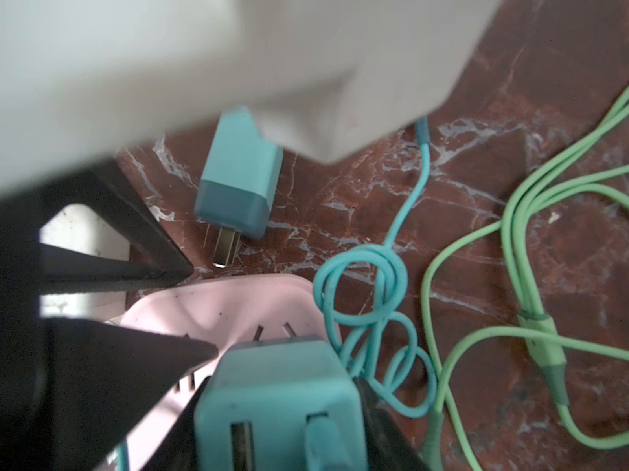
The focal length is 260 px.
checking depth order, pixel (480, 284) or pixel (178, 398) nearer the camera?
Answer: Pixel (178, 398).
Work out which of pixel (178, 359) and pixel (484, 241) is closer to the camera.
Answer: Should be pixel (178, 359).
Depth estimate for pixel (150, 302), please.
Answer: Its depth is about 10.5 centimeters.
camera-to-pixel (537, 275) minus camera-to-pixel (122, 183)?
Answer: 8.3 centimeters farther.
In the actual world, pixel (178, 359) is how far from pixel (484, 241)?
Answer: It comes to 15.2 centimeters.
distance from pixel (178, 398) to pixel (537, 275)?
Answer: I'd say 18.2 centimeters.
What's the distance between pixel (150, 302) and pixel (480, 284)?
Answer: Approximately 16.0 centimeters.
